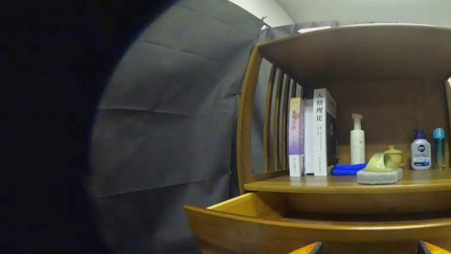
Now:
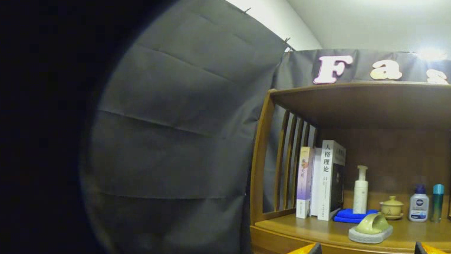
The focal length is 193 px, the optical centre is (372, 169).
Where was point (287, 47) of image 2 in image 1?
[264, 25]
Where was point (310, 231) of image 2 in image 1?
[307, 185]
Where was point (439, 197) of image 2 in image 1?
[441, 142]
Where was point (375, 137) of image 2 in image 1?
[365, 90]
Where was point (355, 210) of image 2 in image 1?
[353, 162]
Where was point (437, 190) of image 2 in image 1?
[438, 134]
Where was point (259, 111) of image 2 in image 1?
[238, 86]
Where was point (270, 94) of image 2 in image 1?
[257, 47]
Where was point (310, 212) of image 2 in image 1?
[305, 170]
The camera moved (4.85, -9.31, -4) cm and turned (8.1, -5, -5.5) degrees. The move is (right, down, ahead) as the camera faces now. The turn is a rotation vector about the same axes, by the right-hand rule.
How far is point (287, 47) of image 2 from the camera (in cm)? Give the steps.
Same point in image 1: (264, 25)
Lens distortion: too large to triangulate
Estimated depth ≈ 124.6 cm
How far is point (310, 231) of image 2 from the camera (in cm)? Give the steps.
Same point in image 1: (307, 185)
Lens distortion: too large to triangulate
Estimated depth ≈ 41.4 cm
